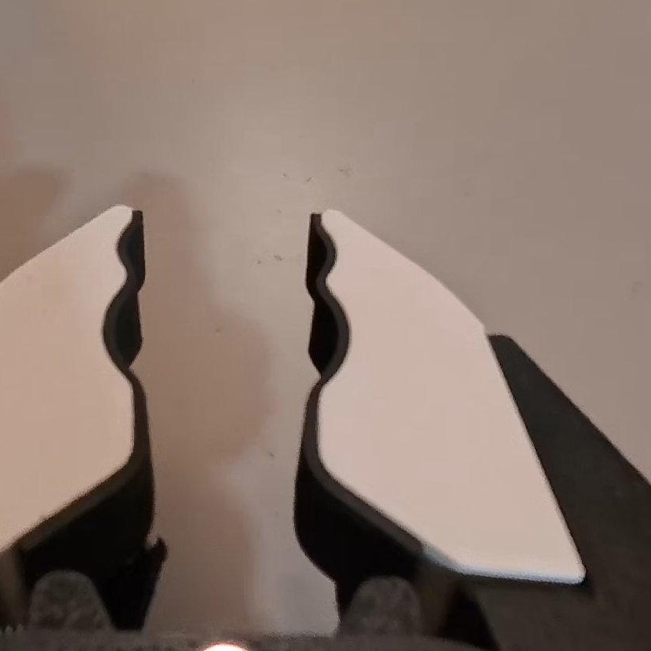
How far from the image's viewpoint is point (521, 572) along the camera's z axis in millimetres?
71

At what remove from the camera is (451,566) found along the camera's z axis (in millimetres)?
70

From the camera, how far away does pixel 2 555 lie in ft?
0.204

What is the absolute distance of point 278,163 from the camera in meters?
0.251

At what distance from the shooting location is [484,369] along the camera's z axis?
0.310 feet

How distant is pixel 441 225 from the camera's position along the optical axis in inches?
9.50
